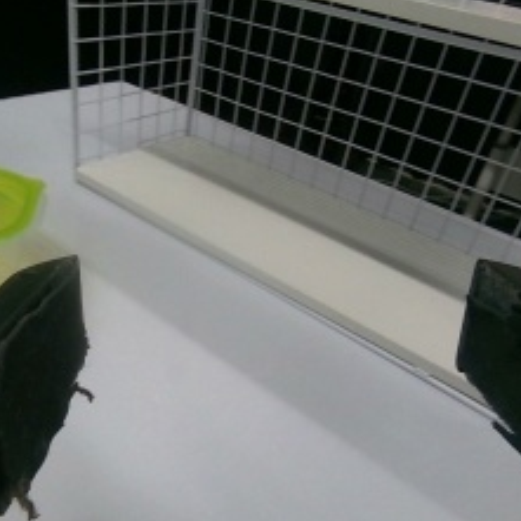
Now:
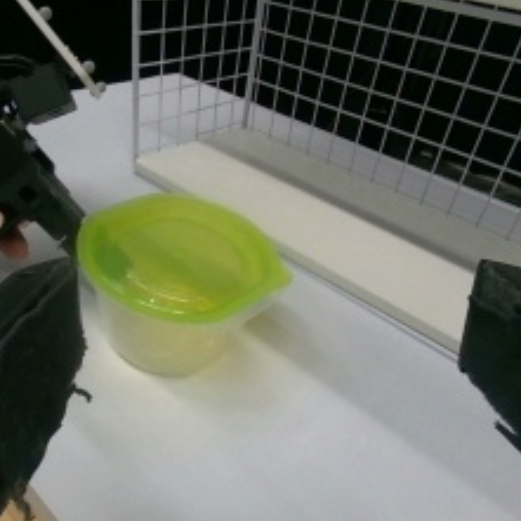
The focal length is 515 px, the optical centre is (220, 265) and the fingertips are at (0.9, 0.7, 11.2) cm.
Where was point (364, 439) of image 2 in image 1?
[298, 435]
